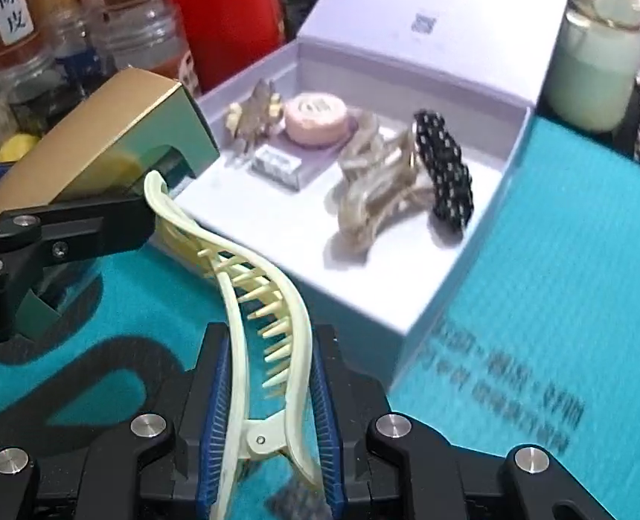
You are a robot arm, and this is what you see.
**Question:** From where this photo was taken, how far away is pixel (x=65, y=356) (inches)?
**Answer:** I'd say 9.8 inches.

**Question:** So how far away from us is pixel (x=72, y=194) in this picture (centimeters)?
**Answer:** 12.8 centimeters from the camera.

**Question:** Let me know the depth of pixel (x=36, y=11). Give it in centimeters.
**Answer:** About 32.3 centimeters from the camera.

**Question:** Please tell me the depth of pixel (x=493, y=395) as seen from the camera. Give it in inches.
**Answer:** Its depth is about 9.1 inches.

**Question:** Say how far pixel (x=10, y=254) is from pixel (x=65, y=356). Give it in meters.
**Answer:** Just about 0.183 meters.

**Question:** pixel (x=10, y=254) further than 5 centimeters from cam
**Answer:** Yes.

